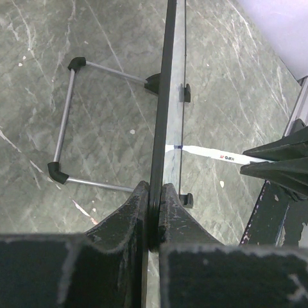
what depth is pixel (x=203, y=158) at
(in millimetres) Approximately 411 mm.
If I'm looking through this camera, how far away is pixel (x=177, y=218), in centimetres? That's 9.5 cm.
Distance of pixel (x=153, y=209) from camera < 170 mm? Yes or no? yes
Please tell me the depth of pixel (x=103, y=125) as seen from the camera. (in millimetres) Pixel (x=103, y=125) sits about 338 mm away.
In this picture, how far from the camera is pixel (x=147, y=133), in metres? Maybe 0.370 m.
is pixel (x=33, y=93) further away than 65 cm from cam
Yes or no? no
